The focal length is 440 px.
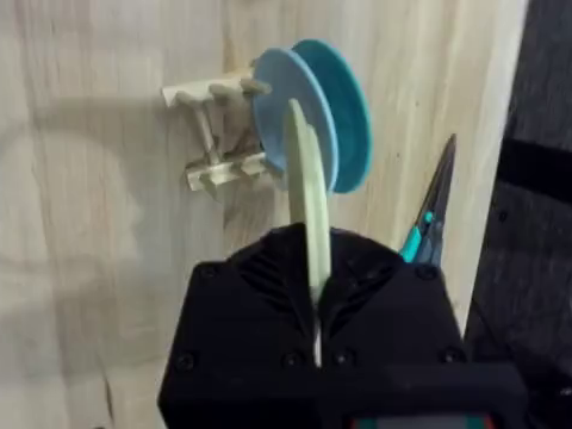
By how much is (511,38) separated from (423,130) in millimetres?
135

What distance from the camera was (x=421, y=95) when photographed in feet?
1.38

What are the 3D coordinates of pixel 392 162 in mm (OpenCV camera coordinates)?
(108, -52, 433)

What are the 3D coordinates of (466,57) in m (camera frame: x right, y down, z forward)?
(0.181, -0.157, 0.424)

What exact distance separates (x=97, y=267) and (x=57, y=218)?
0.05 metres

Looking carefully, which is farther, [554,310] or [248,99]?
[554,310]

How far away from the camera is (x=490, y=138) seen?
46.8cm

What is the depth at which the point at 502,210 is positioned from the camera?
5.979 feet

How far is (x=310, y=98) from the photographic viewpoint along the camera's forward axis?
27.4cm

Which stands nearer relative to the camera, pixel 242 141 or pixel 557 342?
pixel 242 141

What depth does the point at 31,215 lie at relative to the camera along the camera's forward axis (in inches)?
13.22

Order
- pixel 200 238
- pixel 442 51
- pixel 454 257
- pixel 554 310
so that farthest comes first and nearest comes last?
pixel 554 310
pixel 454 257
pixel 442 51
pixel 200 238

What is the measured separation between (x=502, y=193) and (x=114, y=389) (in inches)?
69.52

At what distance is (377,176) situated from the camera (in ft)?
1.42

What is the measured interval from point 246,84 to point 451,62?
221 millimetres

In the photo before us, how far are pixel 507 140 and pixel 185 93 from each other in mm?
1488

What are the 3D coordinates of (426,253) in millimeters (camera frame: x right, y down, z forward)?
(152, 42, 466)

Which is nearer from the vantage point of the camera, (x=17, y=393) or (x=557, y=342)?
(x=17, y=393)

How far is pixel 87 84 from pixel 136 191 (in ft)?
0.28

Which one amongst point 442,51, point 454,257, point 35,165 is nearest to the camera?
point 35,165

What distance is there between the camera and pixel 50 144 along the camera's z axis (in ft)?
1.06

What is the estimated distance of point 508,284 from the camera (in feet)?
6.55

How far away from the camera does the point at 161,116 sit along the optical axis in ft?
1.13
